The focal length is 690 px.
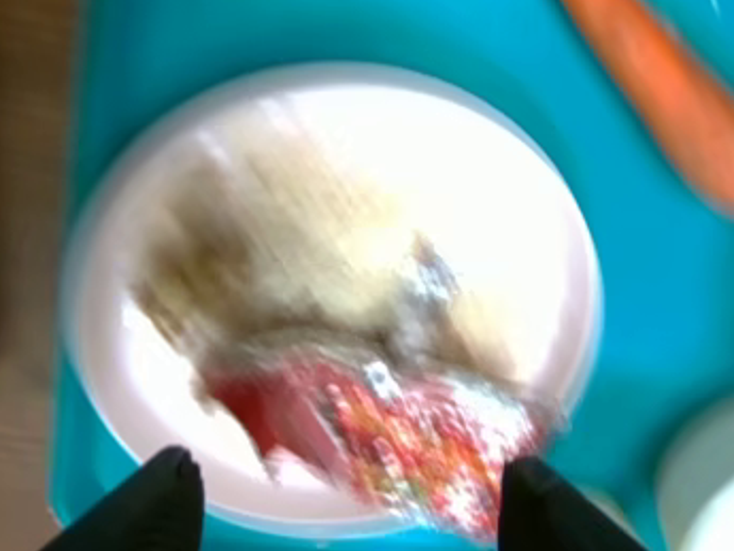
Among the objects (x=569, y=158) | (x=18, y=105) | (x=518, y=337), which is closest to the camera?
(x=18, y=105)

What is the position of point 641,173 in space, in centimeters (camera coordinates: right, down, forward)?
(10.1, -3.8, 25.4)

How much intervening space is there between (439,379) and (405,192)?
6.9 centimetres

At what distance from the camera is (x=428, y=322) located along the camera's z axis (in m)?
0.26

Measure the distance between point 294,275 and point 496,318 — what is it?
81mm

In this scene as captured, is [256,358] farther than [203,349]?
No

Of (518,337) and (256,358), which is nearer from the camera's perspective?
(256,358)

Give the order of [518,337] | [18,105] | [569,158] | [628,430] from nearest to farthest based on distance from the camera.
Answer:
[18,105]
[569,158]
[518,337]
[628,430]

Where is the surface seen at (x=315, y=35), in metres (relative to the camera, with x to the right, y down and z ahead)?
(-0.017, -0.078, 0.219)

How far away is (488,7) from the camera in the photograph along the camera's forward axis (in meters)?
0.22

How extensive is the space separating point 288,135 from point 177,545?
163mm

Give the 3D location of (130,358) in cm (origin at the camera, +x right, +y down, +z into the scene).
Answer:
(-8.8, 3.1, 25.7)

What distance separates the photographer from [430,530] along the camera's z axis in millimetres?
326

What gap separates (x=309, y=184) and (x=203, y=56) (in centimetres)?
5.4

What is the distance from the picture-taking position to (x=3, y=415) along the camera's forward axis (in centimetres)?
27.5

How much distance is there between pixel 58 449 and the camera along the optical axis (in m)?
0.27

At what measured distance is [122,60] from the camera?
214mm

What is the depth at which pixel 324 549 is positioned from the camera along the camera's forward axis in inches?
12.83

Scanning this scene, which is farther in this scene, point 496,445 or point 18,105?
point 496,445

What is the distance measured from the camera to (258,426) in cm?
23.1

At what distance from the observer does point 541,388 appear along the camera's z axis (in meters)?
0.28

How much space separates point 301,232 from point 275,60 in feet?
0.19

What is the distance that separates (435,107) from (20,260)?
0.16m
